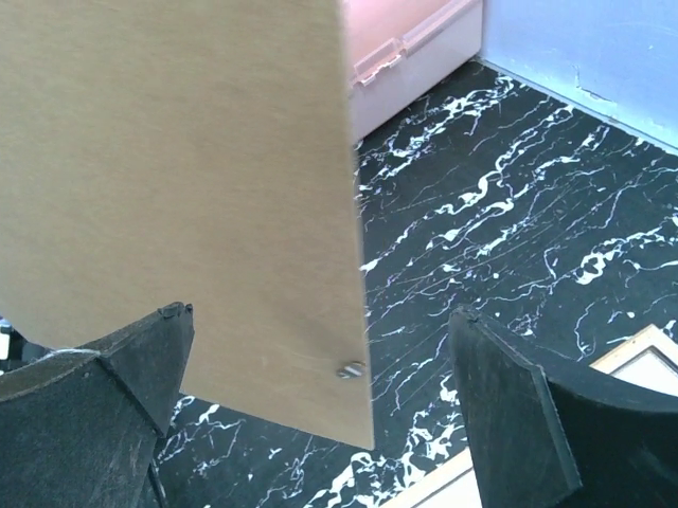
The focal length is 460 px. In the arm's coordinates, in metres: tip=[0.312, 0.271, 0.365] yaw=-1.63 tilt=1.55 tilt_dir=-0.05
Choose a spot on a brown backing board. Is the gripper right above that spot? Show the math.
Brown backing board: pixel (123, 153)
Going straight down, the gripper lands at: (464, 505)
Error right in the image ≈ -0.054 m
Error up in the image ≈ 0.049 m
Image right, in the arm's axes = (cos(yaw), sin(yaw)) = (cos(-1.63), sin(-1.63)) = (-0.059, -0.998)
Image up, in the arm's axes = (-sin(yaw), cos(yaw)) = (0.998, -0.059)
Move = error right × image right + error up × image up = -0.054 × (-0.059, -0.998) + 0.049 × (0.998, -0.059) = (0.052, 0.051) m
Goal = tip + move = (0.312, 0.271) + (0.052, 0.051) = (0.364, 0.322) m
Length of the move = √(0.052² + 0.051²) = 0.073 m
Lined up (within 0.02 m)? 0.073 ≥ 0.02, so no
